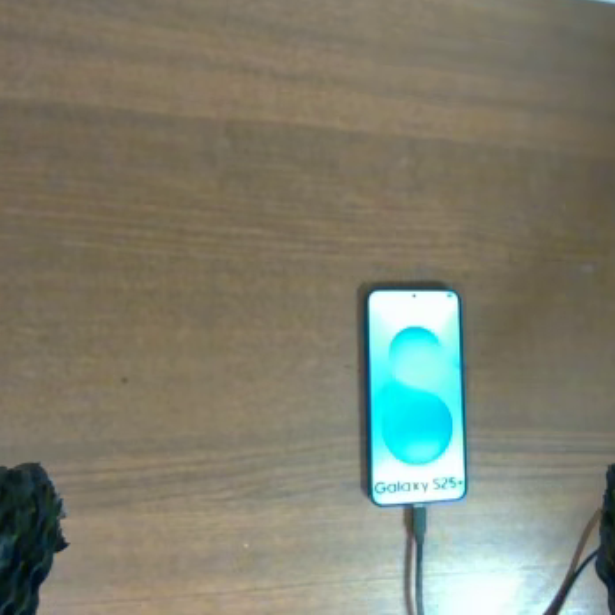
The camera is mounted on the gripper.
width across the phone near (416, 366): 8 cm
